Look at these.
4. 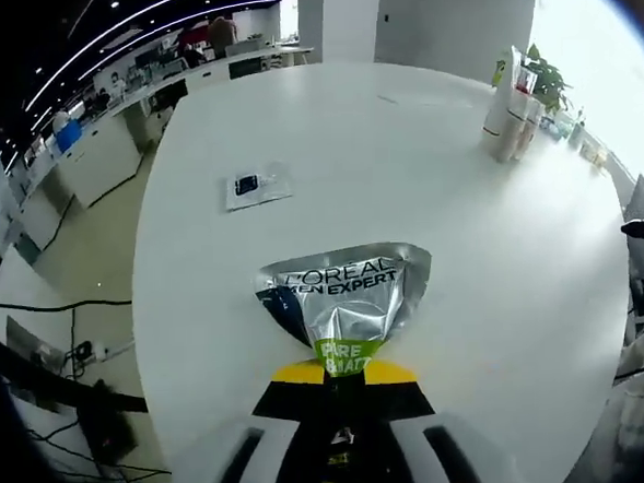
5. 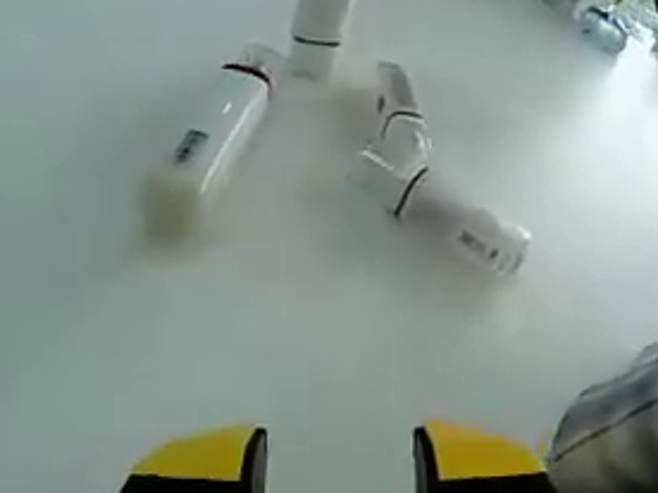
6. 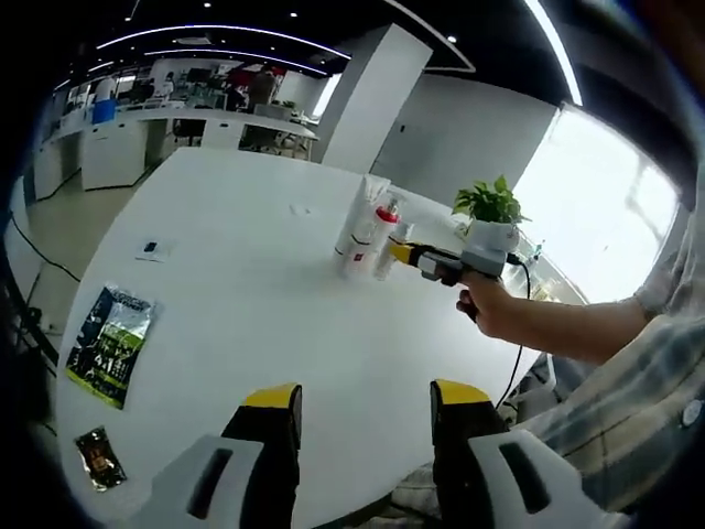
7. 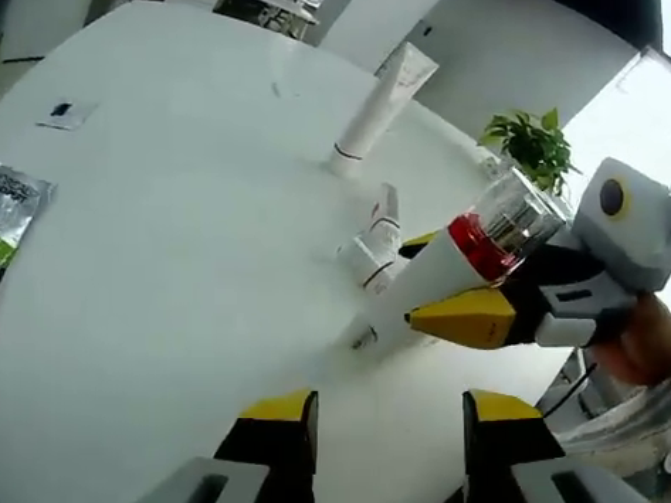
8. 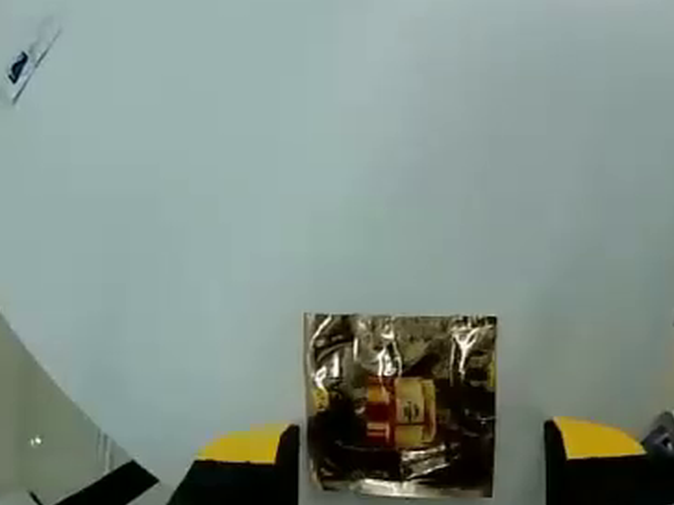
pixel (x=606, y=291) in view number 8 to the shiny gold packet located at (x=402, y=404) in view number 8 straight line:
0.077 m
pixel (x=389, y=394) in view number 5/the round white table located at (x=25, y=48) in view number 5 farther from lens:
the round white table located at (x=25, y=48) in view number 5
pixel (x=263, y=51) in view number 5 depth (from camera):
0.340 m
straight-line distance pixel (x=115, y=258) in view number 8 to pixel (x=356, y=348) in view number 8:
0.107 m
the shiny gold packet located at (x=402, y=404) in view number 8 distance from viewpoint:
0.116 m
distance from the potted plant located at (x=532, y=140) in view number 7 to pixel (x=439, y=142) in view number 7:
0.350 m
